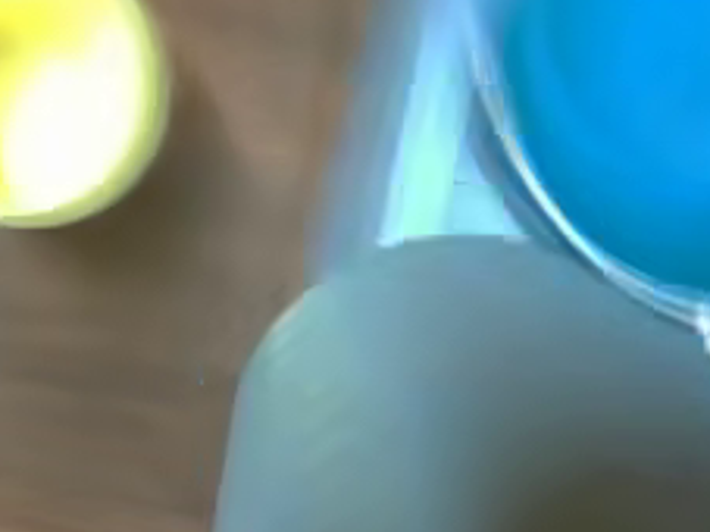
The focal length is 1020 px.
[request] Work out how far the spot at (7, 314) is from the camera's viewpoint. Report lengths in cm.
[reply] Maybe 33.6 centimeters.
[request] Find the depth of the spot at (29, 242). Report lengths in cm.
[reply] Roughly 33.8 centimeters.
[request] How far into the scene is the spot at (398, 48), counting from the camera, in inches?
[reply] 14.8 inches or so.
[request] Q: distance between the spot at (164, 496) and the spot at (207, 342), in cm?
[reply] The distance is about 5.7 centimeters.
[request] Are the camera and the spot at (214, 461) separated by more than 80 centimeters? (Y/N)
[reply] N
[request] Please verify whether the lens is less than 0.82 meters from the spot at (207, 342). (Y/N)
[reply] Y
